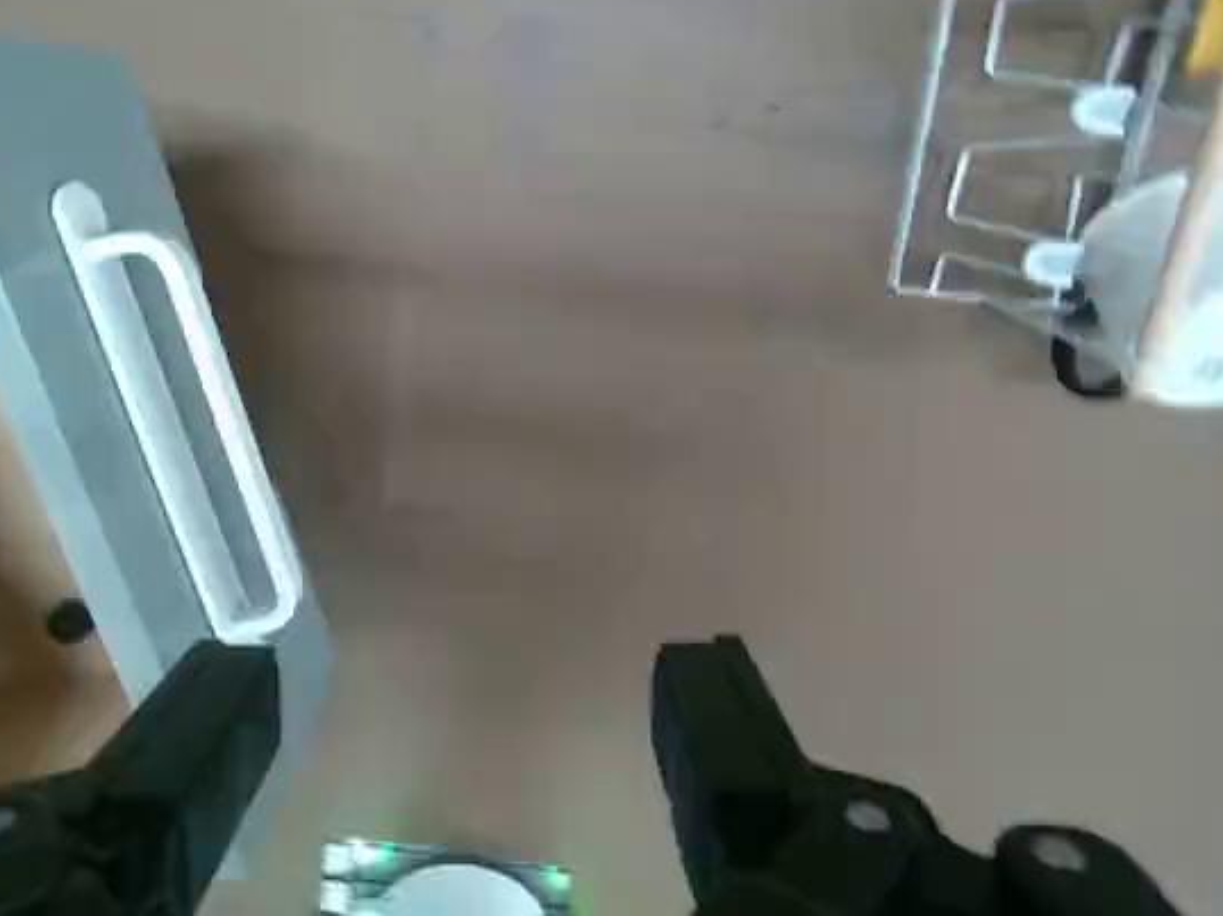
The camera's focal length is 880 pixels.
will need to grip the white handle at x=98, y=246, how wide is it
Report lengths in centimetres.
My estimate is 3.9 centimeters.
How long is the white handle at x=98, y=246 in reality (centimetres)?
around 16.5 centimeters
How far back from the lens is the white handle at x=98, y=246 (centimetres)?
Around 30.9 centimeters.
